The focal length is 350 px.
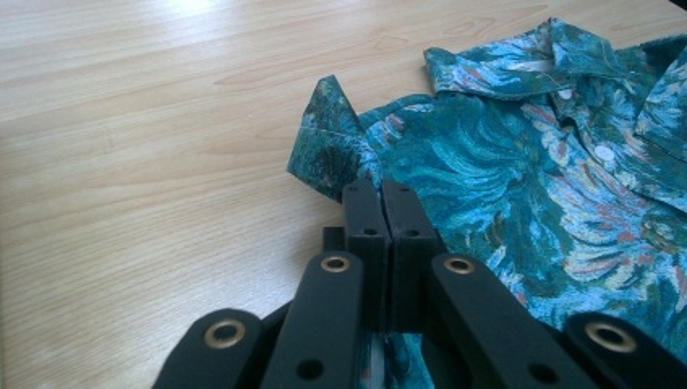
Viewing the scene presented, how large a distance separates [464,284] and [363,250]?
23 millimetres

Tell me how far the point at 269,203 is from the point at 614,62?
0.834 ft

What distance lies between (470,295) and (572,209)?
172mm

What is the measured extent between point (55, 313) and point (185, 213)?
6.8cm

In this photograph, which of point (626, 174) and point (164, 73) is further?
point (164, 73)

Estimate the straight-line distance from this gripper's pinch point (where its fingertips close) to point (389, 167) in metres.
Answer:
0.091

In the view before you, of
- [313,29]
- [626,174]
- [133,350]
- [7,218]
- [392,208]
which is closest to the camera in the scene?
[392,208]

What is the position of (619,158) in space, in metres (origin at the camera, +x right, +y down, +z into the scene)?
(0.171, -0.022, 0.215)

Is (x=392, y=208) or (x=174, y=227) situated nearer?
(x=392, y=208)

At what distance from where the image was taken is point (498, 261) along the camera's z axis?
0.582 ft

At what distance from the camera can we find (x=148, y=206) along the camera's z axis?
7.25 inches

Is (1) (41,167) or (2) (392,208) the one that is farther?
(1) (41,167)

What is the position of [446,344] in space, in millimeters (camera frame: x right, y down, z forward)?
(20, 29, 68)

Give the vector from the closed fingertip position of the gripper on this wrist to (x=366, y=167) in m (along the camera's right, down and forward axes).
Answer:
(-0.001, -0.017, 0.010)

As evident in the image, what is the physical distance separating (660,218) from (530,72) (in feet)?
0.379

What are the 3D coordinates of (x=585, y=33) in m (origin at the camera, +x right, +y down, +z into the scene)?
(0.173, -0.115, 0.248)

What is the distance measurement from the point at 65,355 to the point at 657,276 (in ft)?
0.918

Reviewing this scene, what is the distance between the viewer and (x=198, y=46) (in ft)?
0.843

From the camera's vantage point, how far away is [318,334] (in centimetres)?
5.5

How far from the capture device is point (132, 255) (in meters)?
0.169

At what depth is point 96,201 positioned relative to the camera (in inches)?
7.17

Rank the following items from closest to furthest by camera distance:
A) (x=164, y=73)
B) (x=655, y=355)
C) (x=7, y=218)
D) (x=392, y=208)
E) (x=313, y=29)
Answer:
(x=655, y=355) < (x=392, y=208) < (x=7, y=218) < (x=164, y=73) < (x=313, y=29)

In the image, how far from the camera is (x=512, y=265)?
17.8 cm

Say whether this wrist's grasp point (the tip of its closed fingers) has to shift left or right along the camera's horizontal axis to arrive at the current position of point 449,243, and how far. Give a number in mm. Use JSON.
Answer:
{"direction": "right", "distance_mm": 45}

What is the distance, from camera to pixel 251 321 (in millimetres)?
60

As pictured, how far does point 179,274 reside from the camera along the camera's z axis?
167mm

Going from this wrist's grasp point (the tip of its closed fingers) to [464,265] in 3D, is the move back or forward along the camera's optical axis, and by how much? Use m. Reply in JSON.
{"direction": "back", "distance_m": 0.039}
